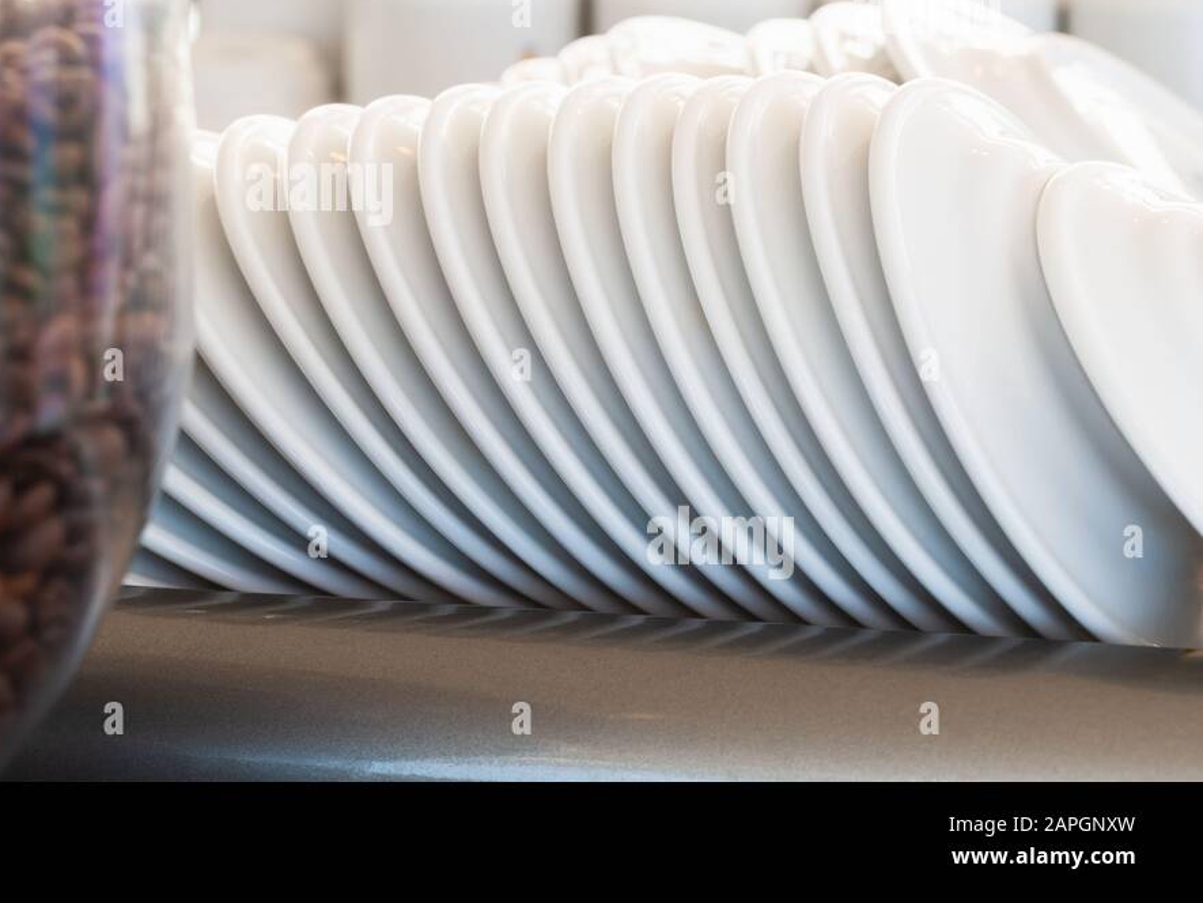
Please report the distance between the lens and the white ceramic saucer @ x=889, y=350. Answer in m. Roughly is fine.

0.75 meters

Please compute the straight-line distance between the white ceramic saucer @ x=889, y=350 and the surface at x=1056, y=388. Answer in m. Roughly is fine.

0.04 meters

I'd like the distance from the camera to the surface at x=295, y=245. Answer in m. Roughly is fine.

0.78 meters

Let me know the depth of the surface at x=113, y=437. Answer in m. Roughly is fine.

0.68 meters

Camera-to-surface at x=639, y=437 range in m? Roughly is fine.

0.77 meters

